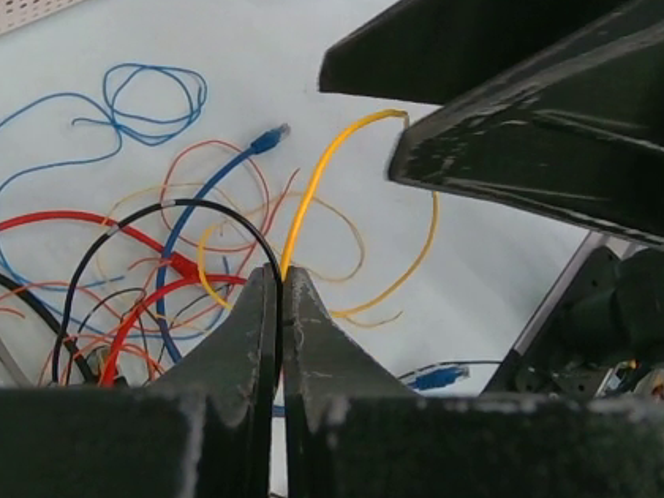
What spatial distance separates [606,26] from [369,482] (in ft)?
0.476

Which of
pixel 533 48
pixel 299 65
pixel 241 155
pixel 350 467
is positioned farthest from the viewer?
pixel 299 65

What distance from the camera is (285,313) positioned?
113mm

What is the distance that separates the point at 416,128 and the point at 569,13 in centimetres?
9.6

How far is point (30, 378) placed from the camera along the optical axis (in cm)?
40.6

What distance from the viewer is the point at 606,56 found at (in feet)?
0.479

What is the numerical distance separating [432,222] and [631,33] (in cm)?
44.1

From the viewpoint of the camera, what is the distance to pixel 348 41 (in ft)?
0.652

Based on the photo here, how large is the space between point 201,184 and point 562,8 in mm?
347

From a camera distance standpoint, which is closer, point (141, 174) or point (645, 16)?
point (645, 16)

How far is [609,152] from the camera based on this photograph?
164 millimetres

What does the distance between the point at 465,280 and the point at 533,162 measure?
42.3 cm

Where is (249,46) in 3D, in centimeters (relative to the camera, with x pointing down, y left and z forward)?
(-19.2, 7.9, 57.0)

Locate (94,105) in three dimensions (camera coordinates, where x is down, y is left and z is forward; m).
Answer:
(-0.119, 0.197, 0.490)

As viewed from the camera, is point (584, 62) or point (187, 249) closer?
point (584, 62)

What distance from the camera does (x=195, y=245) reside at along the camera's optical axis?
0.482 metres

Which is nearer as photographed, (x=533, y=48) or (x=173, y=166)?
(x=533, y=48)

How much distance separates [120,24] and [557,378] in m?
0.494

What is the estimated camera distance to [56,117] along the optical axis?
474 millimetres

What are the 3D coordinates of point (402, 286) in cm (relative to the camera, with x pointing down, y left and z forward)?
(3.2, -6.0, 54.7)

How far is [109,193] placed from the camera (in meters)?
0.471

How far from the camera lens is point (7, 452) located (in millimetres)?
32

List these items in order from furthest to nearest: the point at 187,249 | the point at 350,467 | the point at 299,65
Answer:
1. the point at 299,65
2. the point at 187,249
3. the point at 350,467
